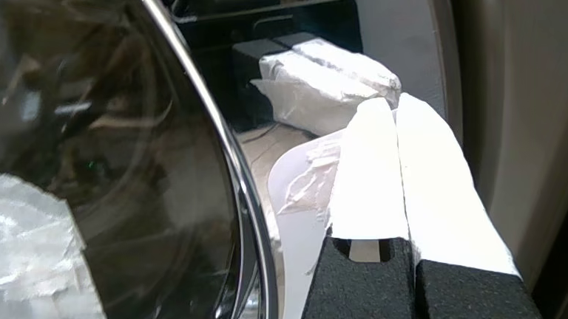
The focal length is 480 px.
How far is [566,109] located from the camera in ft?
0.458

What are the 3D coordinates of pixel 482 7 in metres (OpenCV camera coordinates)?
(0.050, -0.038, 0.112)

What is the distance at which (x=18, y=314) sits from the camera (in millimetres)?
169

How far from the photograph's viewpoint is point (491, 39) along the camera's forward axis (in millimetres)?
118

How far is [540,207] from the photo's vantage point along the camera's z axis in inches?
6.91

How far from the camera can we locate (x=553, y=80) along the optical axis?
0.425 feet

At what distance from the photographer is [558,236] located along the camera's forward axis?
21.2cm

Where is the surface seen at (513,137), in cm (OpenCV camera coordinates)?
(7.2, -0.7, 14.1)

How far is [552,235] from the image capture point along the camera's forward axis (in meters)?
0.204

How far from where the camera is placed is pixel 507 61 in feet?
0.403

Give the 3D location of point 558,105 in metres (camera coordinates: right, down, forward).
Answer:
(0.085, -0.017, 0.137)

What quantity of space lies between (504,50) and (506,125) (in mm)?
27

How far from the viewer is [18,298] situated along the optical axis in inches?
6.67
